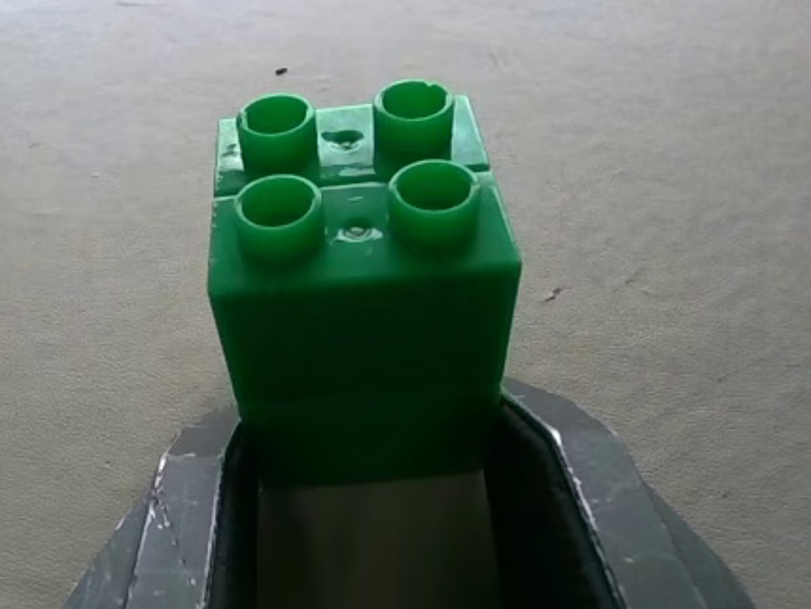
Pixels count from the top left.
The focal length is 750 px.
Query: Estimate the green cube's real width, not how big it looks in the image. A rough figure will do. Reply in plain English.
Result: Side to side, the width of the green cube is about 3 centimeters.
Query: What is the distance between the camera and the green cube? A rough figure will do. Reply in plain English.
Result: Seen from the camera, the green cube lies at a depth of 8 centimeters.
Query: Give the true size of the green cube along its longest axis. A rough figure will do. Reply in plain English.
Result: Based on the photo, the length of the green cube is estimated at 5 centimeters.
